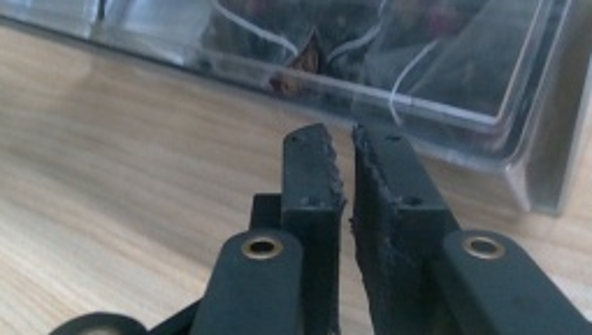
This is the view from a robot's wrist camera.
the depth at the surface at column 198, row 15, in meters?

0.191

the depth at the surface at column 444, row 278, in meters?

0.069

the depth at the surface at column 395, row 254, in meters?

0.076

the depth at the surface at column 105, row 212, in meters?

0.223

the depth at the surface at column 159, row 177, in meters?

0.228

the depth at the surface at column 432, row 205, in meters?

0.074

